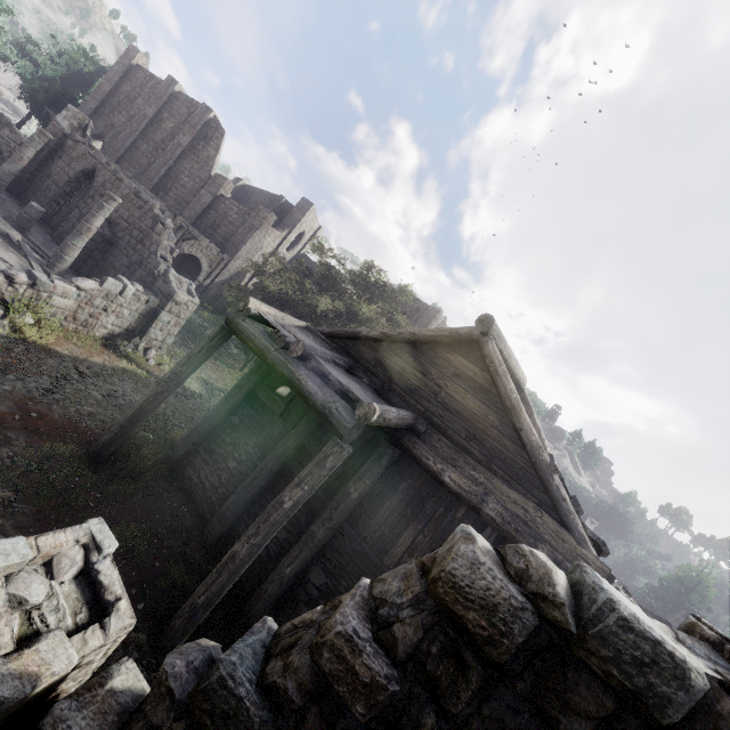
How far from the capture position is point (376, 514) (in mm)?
8102

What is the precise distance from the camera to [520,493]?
735 centimetres

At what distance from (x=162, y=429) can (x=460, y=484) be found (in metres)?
9.51

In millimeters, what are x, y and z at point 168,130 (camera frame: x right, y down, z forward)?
(-17503, -20851, 32469)

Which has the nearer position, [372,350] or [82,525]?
[82,525]

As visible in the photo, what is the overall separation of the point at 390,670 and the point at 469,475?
18.1 ft

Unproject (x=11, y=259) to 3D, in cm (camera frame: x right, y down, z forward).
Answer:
(-1244, -372, 1286)

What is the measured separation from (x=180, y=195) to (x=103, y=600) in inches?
1394

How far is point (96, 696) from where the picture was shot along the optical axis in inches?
132

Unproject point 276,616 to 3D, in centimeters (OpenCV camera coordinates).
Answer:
(-193, 550, 798)

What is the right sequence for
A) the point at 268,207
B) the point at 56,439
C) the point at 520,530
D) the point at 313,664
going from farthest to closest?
the point at 268,207 → the point at 56,439 → the point at 520,530 → the point at 313,664

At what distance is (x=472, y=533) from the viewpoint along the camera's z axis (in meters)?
3.13

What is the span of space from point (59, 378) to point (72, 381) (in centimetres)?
32

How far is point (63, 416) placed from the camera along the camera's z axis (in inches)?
365

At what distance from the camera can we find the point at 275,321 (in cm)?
923

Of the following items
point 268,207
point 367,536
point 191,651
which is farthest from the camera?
point 268,207

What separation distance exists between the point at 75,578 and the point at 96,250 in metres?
17.5

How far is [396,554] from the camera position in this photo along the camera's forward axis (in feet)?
24.8

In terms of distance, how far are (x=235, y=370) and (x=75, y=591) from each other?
19.3m

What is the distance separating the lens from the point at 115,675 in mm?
3572

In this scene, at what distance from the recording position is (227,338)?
9.06m

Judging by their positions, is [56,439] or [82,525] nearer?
[82,525]

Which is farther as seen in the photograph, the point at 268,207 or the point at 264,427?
the point at 268,207
